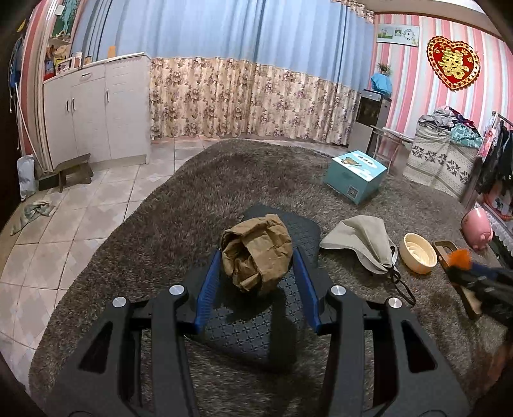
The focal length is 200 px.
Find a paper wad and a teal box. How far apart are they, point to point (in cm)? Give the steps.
Paper wad: pixel (257, 246), depth ~ 11.3 cm
Teal box: pixel (353, 174), depth ~ 26.9 cm
Difference in the image plane ~ 16.0 cm
Depth difference = 26.9 - 11.3 = 15.6 cm
Total distance = sqrt(difference in the image plane**2 + depth difference**2) = sqrt(16.0**2 + 15.6**2) = 22.3 cm
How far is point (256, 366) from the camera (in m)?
0.09
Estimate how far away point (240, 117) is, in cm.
219.0
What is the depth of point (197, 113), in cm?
198.6
